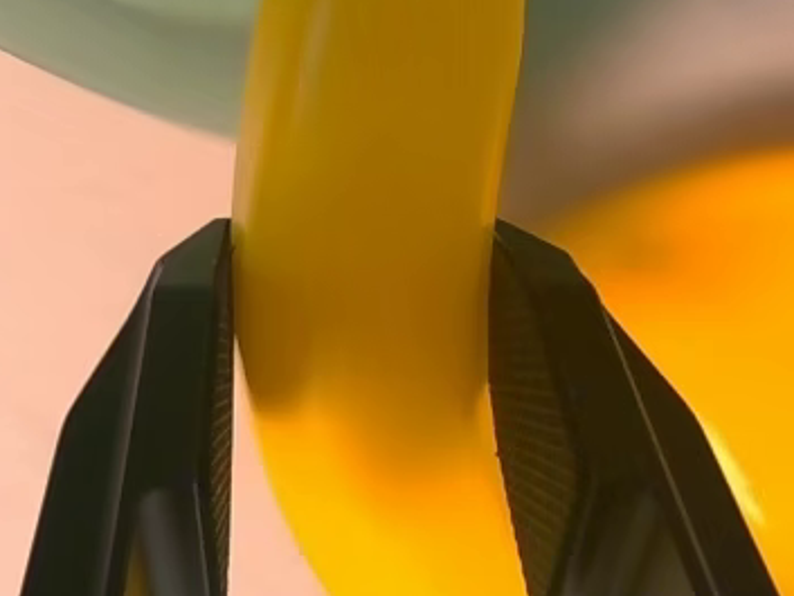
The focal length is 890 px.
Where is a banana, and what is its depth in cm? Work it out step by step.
Pixel: (376, 172)
Edges: (234, 199), (498, 197)
Span in pixels = √((498 − 234)² + (199 − 197)²) = 264 px
Real span ≈ 3.4 cm
Depth = focal length × real span ÷ span in pixels = 890 × 3.4 ÷ 264 = 11.5 cm
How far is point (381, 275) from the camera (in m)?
0.109
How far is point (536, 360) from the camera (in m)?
0.099
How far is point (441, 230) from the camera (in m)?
0.109
